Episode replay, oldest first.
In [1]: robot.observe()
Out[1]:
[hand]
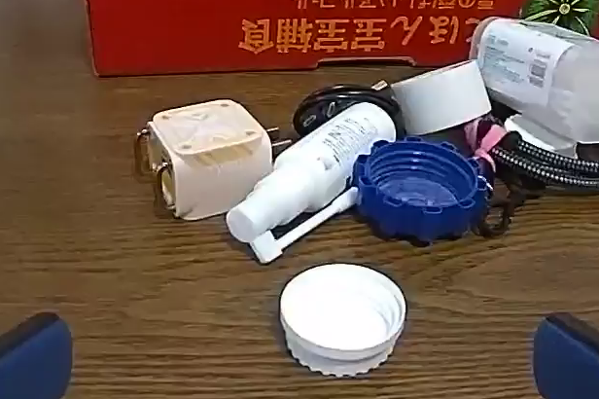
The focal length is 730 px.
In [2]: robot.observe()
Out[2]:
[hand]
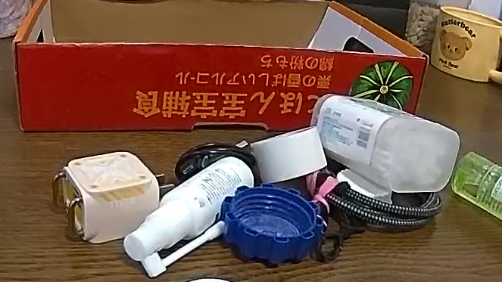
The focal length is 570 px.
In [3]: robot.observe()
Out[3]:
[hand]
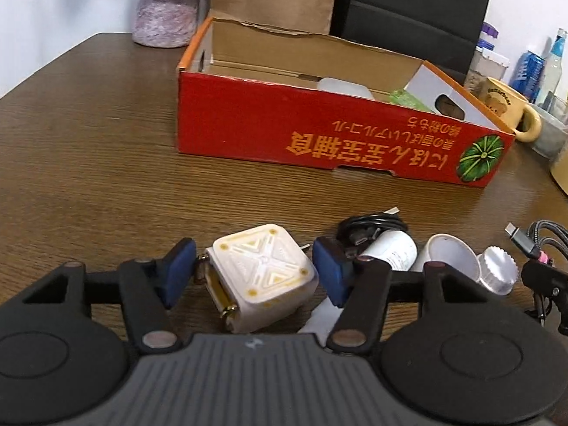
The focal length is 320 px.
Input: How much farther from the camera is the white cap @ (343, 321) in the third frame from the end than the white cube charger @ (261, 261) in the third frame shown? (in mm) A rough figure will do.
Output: 88 mm.
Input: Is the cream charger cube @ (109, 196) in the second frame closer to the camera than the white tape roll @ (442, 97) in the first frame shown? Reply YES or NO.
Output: YES.
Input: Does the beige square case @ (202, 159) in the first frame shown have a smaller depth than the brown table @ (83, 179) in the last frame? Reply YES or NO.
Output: NO.
